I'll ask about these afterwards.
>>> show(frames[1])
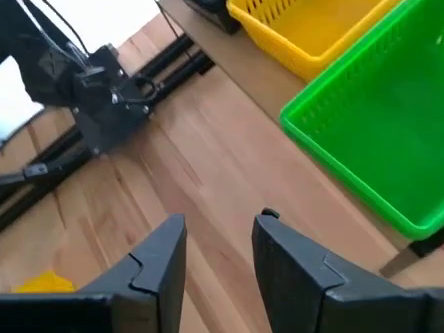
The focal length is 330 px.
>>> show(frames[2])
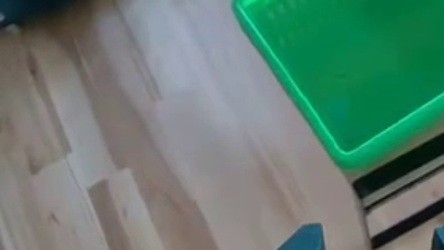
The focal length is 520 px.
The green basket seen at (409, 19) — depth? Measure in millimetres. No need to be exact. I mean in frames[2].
315 mm.
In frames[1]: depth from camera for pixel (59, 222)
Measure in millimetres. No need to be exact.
520 mm.
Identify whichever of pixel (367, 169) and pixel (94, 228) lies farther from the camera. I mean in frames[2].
Pixel (94, 228).
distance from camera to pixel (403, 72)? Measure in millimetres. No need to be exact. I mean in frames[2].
303 mm.
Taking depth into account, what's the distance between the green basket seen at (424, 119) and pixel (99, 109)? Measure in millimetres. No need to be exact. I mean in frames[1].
420 mm.
